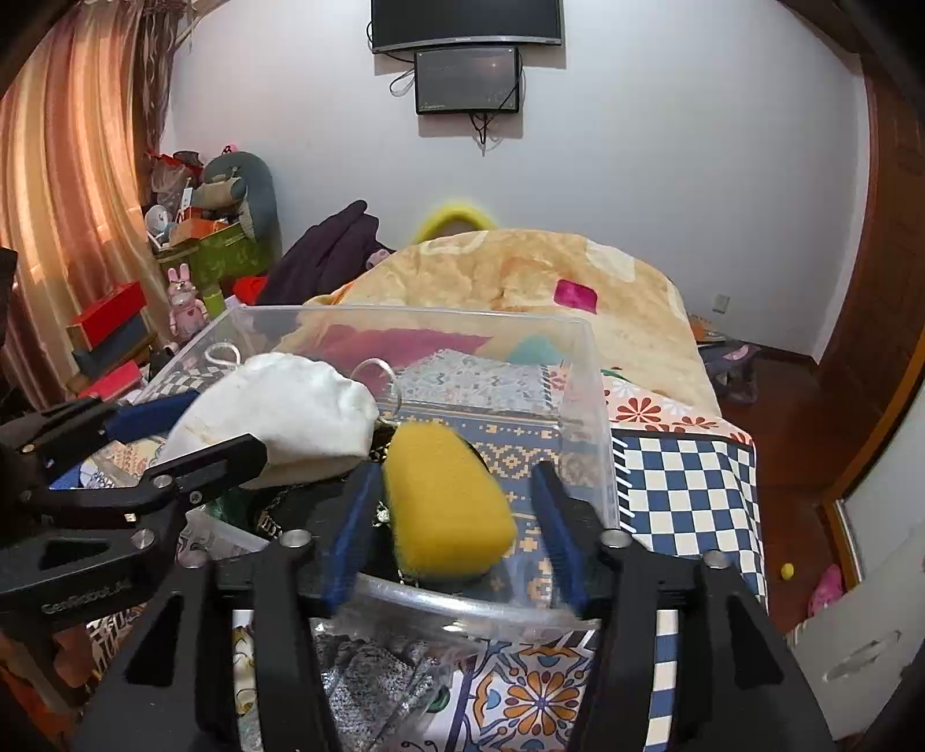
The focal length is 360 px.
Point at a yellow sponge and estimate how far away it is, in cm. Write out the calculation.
Position in the image: (445, 497)
Edge pixels: (388, 507), (500, 489)
Apparent size = √((500 − 388)² + (507 − 489)²) = 113 px
True size ≈ 4.2 cm
Distance from the camera = focal length × true size ÷ apparent size = 360 × 4.2 ÷ 113 = 13.4 cm
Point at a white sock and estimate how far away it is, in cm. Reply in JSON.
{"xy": [277, 417], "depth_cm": 14.5}
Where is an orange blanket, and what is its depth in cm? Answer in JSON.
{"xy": [520, 277], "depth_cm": 66.2}
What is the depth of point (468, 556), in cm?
11.3
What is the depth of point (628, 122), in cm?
98.9
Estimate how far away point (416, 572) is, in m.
0.114
